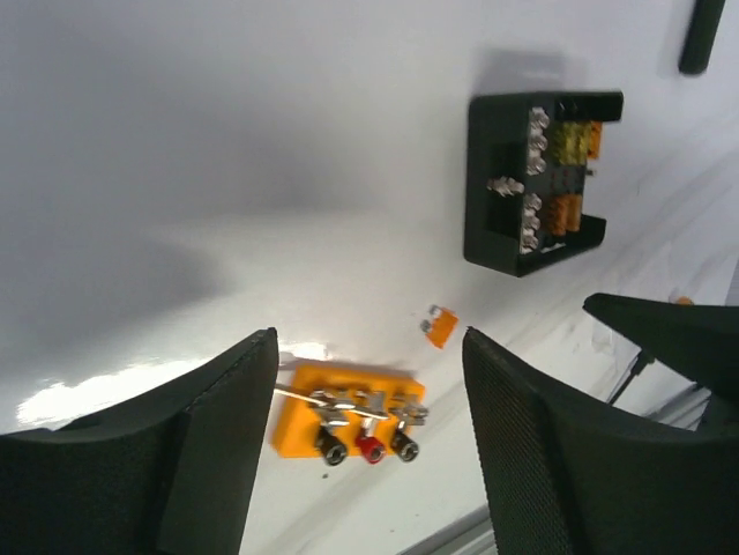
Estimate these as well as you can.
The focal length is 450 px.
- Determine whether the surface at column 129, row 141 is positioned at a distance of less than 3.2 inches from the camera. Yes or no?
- no
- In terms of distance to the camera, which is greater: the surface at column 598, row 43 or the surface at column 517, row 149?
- the surface at column 598, row 43
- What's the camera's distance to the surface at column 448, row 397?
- about 10.7 inches
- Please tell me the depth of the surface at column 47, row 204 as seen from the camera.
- about 5.0 inches
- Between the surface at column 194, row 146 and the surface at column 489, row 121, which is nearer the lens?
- the surface at column 194, row 146
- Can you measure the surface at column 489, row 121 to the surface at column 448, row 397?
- about 6.1 inches
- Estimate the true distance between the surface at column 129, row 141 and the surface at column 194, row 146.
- about 0.8 inches
